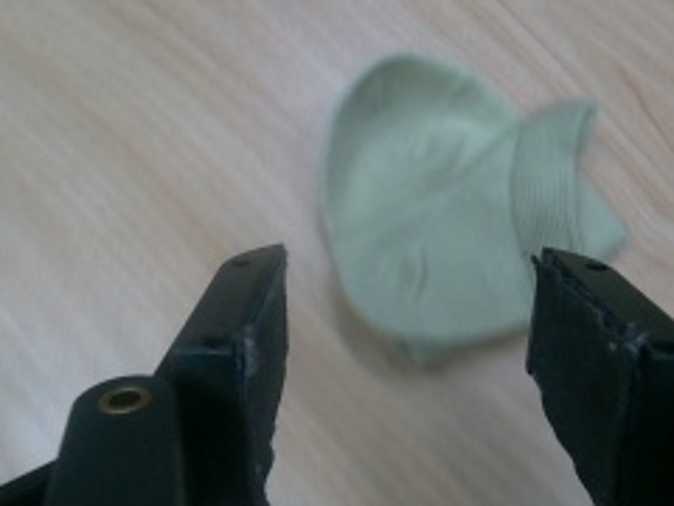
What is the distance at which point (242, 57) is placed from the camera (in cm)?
22.2

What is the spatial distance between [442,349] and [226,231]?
0.255 ft

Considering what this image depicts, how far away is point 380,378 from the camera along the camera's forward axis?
18.0 cm

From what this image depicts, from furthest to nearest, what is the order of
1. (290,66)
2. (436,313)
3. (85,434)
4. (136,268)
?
(290,66)
(136,268)
(436,313)
(85,434)

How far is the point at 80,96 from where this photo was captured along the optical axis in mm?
218

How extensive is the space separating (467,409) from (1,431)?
5.37 inches

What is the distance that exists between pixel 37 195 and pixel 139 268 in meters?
0.045

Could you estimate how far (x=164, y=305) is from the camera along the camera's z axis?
0.190 meters

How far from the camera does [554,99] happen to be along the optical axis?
212 millimetres

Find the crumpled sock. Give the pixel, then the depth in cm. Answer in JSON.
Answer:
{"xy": [450, 223], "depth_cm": 19.3}

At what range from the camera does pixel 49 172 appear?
208 millimetres

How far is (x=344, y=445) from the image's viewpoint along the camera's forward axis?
174mm

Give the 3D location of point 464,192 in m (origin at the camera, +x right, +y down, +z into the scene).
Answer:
(0.041, -0.019, 0.198)

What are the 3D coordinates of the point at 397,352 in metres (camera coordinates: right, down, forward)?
(0.018, 0.030, 0.183)

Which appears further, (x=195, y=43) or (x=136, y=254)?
(x=195, y=43)

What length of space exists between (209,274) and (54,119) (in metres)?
0.081

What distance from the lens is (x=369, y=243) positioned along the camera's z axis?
0.622 feet

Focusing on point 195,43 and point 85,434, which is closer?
point 85,434
